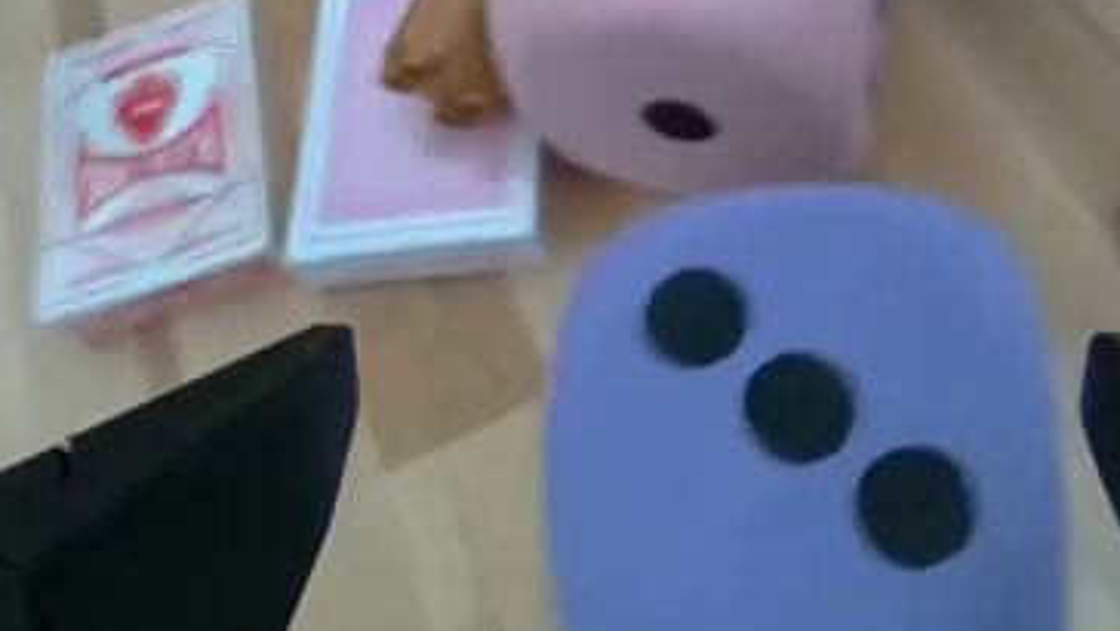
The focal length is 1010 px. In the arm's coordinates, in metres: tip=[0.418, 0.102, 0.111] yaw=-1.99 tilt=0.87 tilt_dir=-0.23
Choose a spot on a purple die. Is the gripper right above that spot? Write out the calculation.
Purple die: at (801, 444)
Spot straight below the gripper: (772, 465)
Gap right in the image ≈ 0.004 m
Gap up in the image ≈ 0.003 m
Image right, in the arm's axes = (cos(yaw), sin(yaw)) = (cos(-1.99), sin(-1.99)) = (-0.407, -0.913)
Image up, in the arm's axes = (-sin(yaw), cos(yaw)) = (0.913, -0.407)
Move = gap right × image right + gap up × image up = 0.004 × (-0.407, -0.913) + 0.003 × (0.913, -0.407) = (0.001, -0.005) m
Target = tip + move = (0.418, 0.102) + (0.001, -0.005) = (0.419, 0.097) m
Length of the move = √(0.001² + (-0.005)²) = 0.005 m
Lined up (within 0.02 m)? 0.005 < 0.02, so yes
